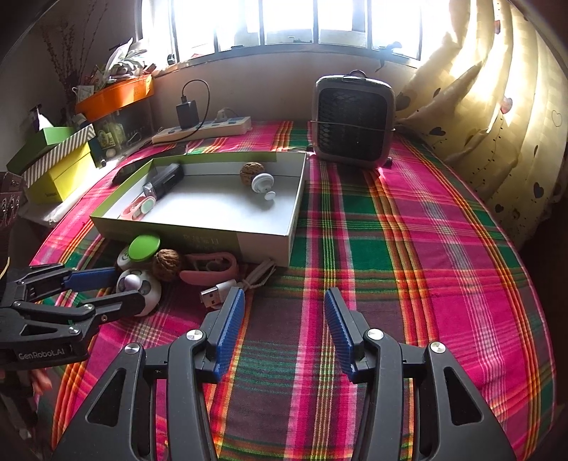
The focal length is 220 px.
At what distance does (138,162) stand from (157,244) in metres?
0.311

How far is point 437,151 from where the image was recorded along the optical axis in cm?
43.6

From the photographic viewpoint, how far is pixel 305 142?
1.252 ft

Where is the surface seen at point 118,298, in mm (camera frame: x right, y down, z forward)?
(-112, 41, 115)

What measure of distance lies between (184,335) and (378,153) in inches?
11.65

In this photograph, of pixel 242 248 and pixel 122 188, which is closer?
pixel 242 248

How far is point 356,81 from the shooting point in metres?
0.218

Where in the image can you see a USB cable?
(223, 290)

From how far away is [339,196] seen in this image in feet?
0.801

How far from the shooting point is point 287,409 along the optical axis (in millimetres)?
98

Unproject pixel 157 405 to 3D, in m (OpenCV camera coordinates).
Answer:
(-0.081, 0.109, 0.093)

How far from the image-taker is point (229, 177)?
280mm

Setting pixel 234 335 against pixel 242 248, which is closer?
pixel 234 335

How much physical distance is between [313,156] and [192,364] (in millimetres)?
325

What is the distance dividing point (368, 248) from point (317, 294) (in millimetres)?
67

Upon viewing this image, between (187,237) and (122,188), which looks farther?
(122,188)

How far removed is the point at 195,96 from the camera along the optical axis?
1.699 ft

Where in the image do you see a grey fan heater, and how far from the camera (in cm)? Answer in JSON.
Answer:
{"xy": [353, 122], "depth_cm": 25.0}

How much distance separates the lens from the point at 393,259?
0.174m
